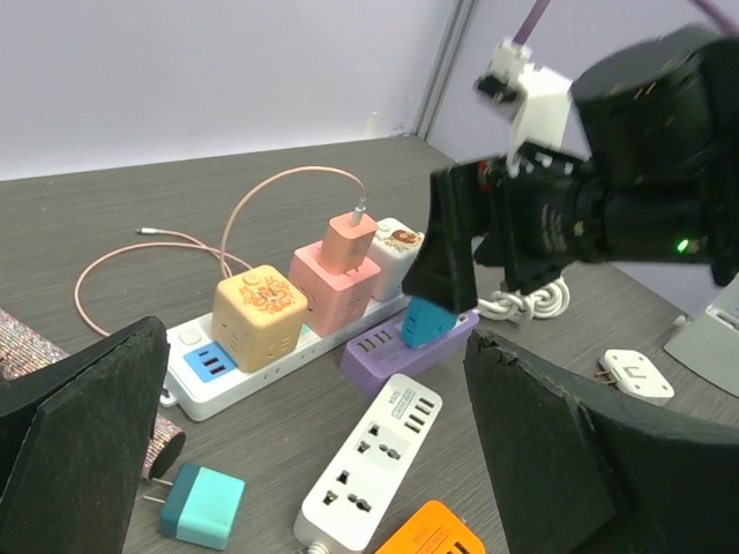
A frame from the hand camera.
If I'm looking through this camera, how far away is the spot at pixel x=448, y=38? Give it in centimetres. Write numbers in words. ninety-two centimetres
If I'm looking through this camera, how far away is the spot at pixel x=707, y=60? Give it in centimetres. Write numbers in words. twenty-four centimetres
If I'm looking through this camera, how far away is the spot at pixel x=276, y=377? Give it in centimetres. Write numbers in words. forty-two centimetres
If I'm looking through this camera, how far away is the spot at pixel x=236, y=428? Give it in centimetres. Write numbers in words. thirty-eight centimetres
If I'm looking through this camera, how far away is the spot at pixel x=423, y=486? Give it in centimetres. Write numbers in words. thirty-nine centimetres
If I'm looking through this camera, how far away is the spot at pixel x=400, y=321? Give it in centimetres. Write numbers in words. forty-nine centimetres
How much is the distance from the spot at pixel x=331, y=156 to the spot at pixel x=276, y=377? Give it in centimetres. Write numbers in words. forty-nine centimetres
